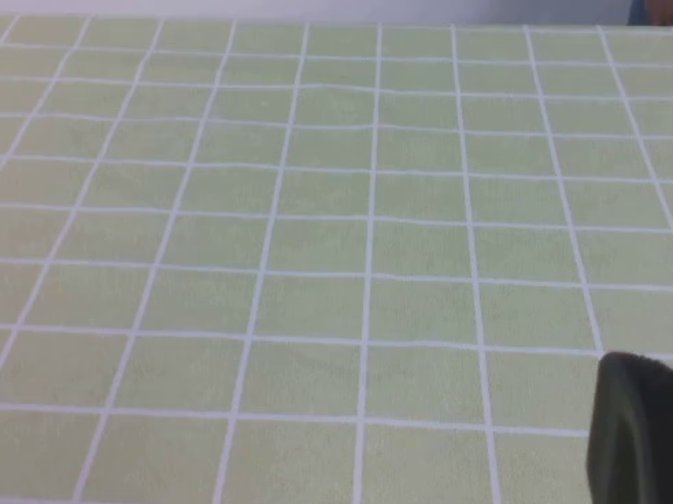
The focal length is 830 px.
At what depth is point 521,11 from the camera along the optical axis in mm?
759

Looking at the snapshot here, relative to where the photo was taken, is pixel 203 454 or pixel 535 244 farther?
pixel 535 244

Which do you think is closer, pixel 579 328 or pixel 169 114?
pixel 579 328

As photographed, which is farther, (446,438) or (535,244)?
(535,244)

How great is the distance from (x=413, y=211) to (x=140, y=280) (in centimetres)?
13.7

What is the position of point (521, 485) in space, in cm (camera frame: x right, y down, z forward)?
(6.7, 8.4, 30.1)

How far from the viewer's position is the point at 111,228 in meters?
0.413

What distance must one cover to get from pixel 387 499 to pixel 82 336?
15.0 cm

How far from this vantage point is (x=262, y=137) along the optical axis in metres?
0.470

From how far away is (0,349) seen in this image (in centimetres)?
35.5

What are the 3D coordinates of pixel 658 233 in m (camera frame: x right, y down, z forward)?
(0.155, -0.009, 0.401)

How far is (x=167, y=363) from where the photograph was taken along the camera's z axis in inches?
13.66

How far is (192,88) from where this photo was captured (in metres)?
0.511

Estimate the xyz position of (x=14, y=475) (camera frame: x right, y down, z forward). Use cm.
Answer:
(-11.8, 8.2, 30.9)

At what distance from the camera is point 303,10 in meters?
0.754

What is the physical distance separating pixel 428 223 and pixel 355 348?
9.0 centimetres

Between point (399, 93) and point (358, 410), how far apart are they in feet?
0.783

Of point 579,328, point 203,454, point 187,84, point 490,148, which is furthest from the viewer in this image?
point 187,84

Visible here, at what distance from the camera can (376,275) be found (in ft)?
1.258

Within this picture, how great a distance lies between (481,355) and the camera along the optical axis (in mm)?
346

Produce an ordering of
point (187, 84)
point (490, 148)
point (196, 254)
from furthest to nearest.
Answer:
point (187, 84), point (490, 148), point (196, 254)

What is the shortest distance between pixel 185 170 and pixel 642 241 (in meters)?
0.236
